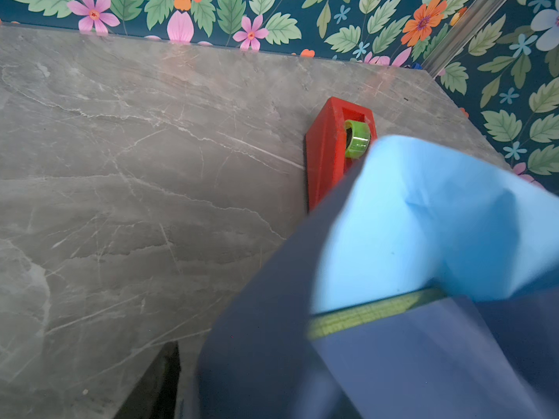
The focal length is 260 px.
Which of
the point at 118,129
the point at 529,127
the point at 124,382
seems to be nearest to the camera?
the point at 124,382

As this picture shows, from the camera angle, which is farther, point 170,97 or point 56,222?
point 170,97

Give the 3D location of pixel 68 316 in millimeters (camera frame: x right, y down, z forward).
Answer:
(-157, 75, 174)

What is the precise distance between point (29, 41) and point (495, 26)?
827 millimetres

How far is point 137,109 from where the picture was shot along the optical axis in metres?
0.291

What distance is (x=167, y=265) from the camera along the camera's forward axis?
22.2 cm

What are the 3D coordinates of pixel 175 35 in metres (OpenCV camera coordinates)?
(-0.170, -0.267, 0.403)

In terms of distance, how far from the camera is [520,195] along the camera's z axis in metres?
0.119

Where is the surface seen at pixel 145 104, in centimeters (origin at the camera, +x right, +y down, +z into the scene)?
(-16.5, -12.2, 29.9)

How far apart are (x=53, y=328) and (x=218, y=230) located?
0.148 m

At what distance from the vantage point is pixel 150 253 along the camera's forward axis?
0.220 metres

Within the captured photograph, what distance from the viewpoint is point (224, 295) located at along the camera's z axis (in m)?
0.231

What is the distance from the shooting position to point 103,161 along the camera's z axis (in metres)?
0.243

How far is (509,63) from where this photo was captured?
59.9 cm

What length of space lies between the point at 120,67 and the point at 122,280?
267 millimetres

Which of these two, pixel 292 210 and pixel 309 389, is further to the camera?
pixel 292 210

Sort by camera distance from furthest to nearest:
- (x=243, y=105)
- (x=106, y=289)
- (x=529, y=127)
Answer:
(x=529, y=127), (x=243, y=105), (x=106, y=289)

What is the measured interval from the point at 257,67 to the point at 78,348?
41.7 cm

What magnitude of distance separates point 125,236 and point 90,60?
0.240 meters

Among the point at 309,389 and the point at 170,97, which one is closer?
the point at 309,389

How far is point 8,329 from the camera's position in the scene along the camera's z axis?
156mm

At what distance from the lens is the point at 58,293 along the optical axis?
17.8 cm

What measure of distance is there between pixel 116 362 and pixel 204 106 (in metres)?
0.283
